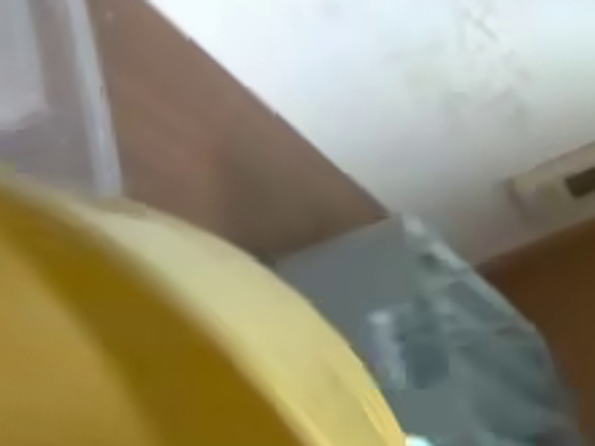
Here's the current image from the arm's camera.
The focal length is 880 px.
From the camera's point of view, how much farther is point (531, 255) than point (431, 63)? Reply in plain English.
Relative to point (431, 63), point (531, 255) is further back by 38.8cm.
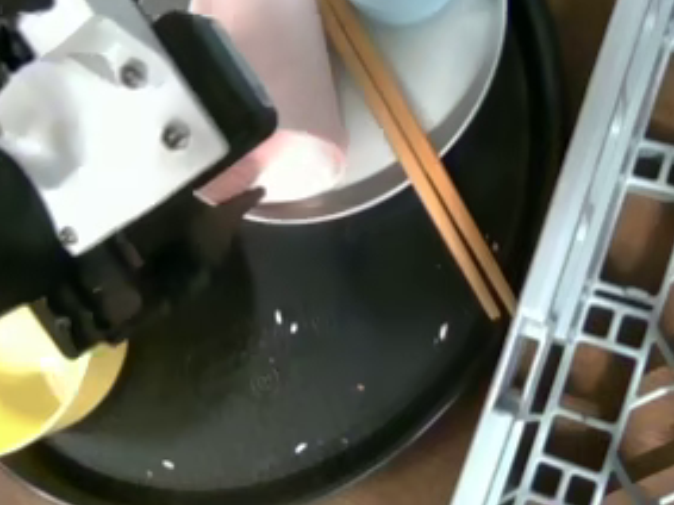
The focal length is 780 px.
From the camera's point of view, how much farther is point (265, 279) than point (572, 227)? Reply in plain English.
Relative to point (572, 227), point (265, 279) is further back by 14.0cm.
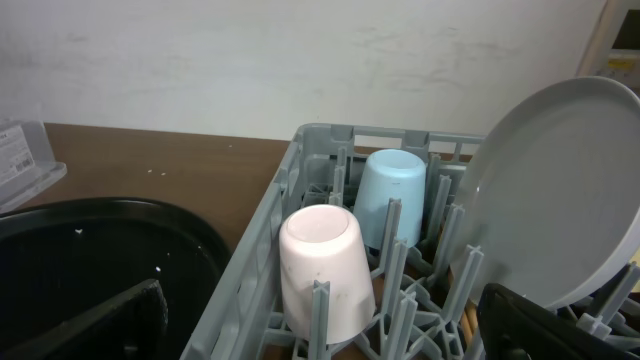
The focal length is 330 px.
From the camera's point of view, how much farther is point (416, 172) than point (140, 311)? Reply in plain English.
Relative to point (140, 311), point (416, 172) is further back by 22.8cm.
